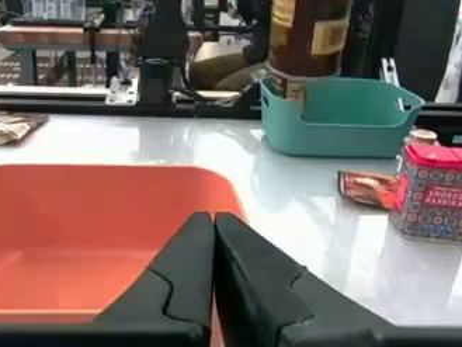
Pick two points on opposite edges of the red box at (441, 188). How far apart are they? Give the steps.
Real span ≈ 8.7 cm
Endpoints: (431, 238), (450, 148)
Apparent span = √((450 - 431)² + (238 - 148)²) = 92 px
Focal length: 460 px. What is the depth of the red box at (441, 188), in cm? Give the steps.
Distance from the camera = focal length × real span / apparent span = 460 × 8.7 / 92 = 43.5 cm
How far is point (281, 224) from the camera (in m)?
0.456
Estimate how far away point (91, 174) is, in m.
0.369
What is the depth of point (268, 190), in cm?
52.1
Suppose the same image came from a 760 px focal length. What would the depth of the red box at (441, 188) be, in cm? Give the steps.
Distance from the camera = focal length × real span / apparent span = 760 × 8.7 / 92 = 71.9 cm
